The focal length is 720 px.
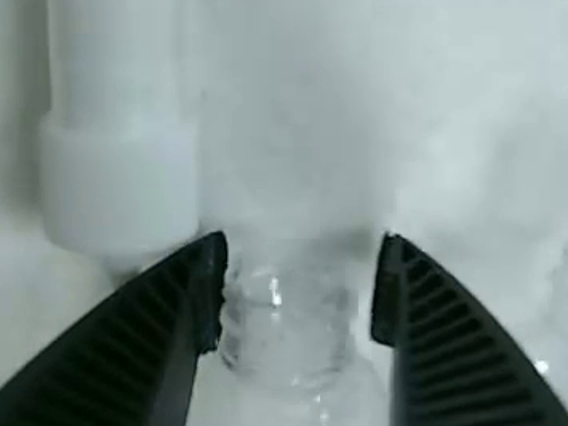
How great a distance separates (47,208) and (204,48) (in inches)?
1.47

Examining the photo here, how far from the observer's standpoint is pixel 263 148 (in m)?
0.13

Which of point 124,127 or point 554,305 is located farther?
point 554,305

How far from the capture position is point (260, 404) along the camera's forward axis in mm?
151

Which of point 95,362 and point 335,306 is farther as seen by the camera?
point 335,306

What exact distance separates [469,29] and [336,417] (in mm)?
83

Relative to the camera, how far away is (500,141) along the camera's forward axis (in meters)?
0.13

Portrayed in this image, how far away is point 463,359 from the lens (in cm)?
10.4

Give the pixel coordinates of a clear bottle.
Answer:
(285, 364)

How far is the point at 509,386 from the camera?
0.10 meters

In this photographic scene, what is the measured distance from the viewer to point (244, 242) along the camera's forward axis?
13.6 centimetres

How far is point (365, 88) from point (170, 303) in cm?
5.0

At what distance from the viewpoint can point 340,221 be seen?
0.14 meters

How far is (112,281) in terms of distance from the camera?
0.13m

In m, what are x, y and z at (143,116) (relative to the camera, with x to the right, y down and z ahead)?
(-0.022, -0.015, 0.113)

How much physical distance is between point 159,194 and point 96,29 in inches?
1.08

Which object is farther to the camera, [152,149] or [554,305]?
[554,305]

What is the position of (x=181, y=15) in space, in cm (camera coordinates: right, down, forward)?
(-1.7, -3.3, 11.9)
